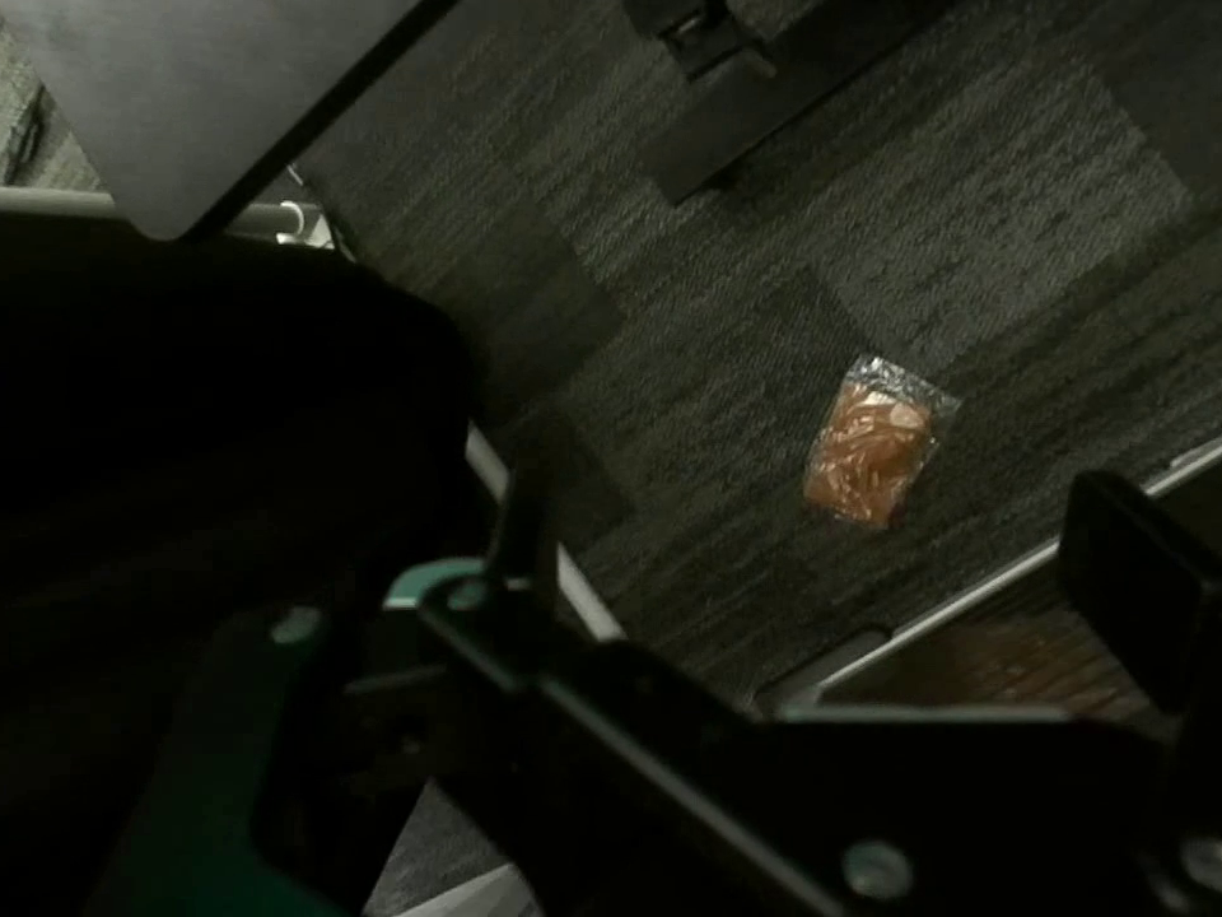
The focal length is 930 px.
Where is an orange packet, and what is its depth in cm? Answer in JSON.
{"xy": [876, 446], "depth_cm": 108.5}
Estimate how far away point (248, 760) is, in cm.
8.5
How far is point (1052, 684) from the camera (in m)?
1.043
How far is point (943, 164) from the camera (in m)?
1.003
